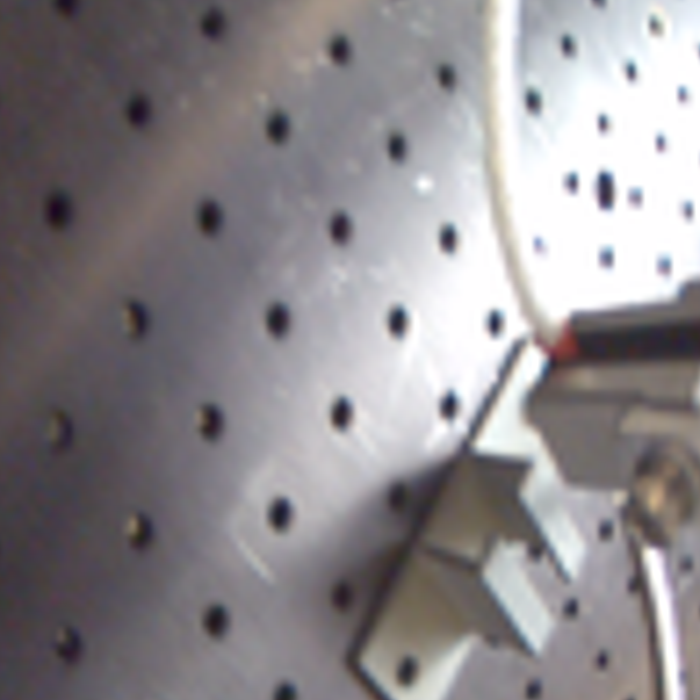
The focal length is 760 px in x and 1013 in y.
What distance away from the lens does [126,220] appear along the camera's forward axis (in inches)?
6.32

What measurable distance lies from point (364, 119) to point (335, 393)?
0.054 metres

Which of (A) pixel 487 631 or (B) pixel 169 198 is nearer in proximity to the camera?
(B) pixel 169 198

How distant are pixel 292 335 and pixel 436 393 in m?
0.046

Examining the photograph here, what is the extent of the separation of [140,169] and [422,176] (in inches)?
3.07

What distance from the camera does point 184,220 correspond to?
6.61 inches

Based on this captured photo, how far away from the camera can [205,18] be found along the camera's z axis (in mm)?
175

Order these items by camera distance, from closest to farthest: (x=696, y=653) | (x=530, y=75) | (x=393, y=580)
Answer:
(x=393, y=580)
(x=530, y=75)
(x=696, y=653)

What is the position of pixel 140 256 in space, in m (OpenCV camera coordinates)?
(-0.046, -0.016, 0.163)

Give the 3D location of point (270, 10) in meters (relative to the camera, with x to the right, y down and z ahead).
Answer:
(-0.020, -0.063, 0.179)

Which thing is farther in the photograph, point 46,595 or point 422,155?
point 422,155

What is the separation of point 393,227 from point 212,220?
4.9 cm

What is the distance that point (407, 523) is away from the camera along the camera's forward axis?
0.661 feet

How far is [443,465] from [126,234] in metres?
0.098

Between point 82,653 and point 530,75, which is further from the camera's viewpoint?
point 530,75

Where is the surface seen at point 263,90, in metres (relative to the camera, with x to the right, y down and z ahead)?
(-0.021, -0.047, 0.178)

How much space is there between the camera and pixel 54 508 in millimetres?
152

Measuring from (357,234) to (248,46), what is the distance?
0.148 feet

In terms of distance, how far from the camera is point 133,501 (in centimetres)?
16.1

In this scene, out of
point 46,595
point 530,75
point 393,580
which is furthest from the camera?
point 530,75

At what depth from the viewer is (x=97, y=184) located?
0.515 ft

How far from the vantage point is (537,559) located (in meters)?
0.227

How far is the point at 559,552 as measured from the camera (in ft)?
0.636
